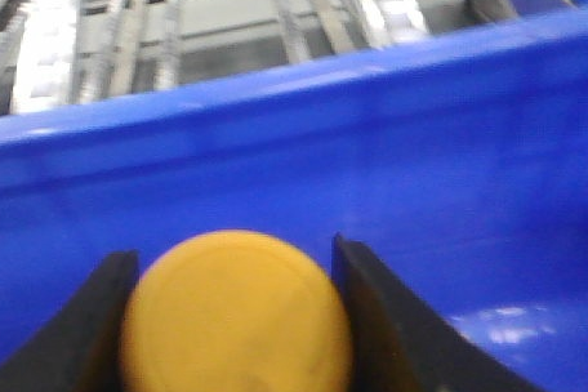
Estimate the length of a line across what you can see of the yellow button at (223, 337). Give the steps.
True span ≈ 3.5 cm
Edge pixels: (121, 337), (348, 337)
Span in pixels = 348 - 121 = 227 px
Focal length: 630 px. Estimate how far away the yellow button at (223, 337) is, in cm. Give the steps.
Depth = focal length × true span / span in pixels = 630 × 3.5 / 227 = 9.7 cm
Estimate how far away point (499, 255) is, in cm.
35.6
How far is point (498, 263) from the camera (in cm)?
35.4
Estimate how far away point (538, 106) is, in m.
0.28
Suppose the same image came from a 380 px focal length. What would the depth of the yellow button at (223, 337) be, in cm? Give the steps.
Depth = focal length × true span / span in pixels = 380 × 3.5 / 227 = 5.9 cm
